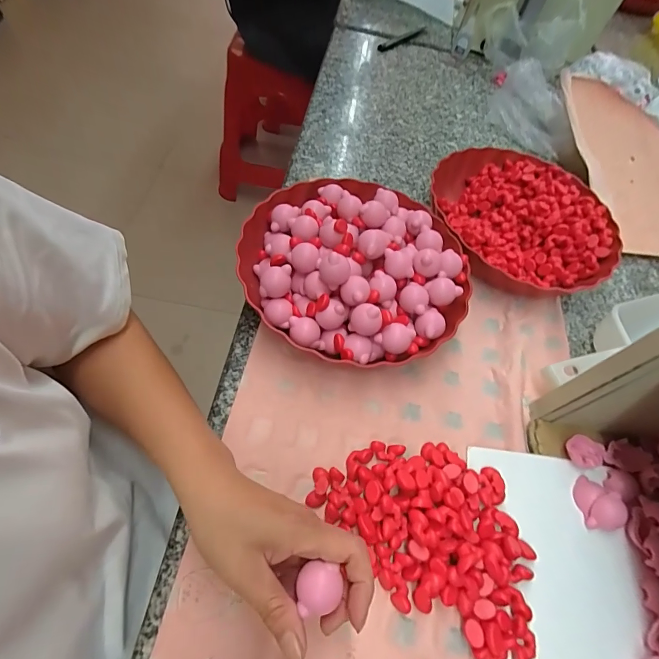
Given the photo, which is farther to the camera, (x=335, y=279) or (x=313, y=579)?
(x=335, y=279)

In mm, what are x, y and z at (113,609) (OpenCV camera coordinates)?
(-152, 197, 272)

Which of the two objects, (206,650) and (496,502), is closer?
(206,650)

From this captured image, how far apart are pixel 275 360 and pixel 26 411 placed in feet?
0.683

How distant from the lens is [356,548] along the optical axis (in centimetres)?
24.2

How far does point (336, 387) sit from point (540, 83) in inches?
26.06

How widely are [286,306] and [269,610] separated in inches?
9.31

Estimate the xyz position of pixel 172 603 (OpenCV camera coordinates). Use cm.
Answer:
(-11.3, 19.6, 27.5)

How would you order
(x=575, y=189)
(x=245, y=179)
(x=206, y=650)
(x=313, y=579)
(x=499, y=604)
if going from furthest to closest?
(x=245, y=179), (x=575, y=189), (x=499, y=604), (x=206, y=650), (x=313, y=579)

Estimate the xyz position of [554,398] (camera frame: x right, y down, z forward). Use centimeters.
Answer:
(20.7, 6.3, 35.5)

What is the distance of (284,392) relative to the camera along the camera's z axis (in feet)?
1.196

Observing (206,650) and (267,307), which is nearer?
(206,650)

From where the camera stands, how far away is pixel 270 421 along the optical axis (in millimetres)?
350

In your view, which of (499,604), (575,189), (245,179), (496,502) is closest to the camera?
(499,604)

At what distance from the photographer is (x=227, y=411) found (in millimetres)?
352

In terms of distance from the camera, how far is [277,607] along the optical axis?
0.747ft

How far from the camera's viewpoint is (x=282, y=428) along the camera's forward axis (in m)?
0.346

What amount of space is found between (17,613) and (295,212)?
372 mm

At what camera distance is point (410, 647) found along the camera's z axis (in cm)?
28.3

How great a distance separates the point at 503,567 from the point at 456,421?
0.123 m

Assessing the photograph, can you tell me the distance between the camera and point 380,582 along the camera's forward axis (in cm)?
29.7

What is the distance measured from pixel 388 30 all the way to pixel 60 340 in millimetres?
842

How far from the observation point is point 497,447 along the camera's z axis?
1.189ft
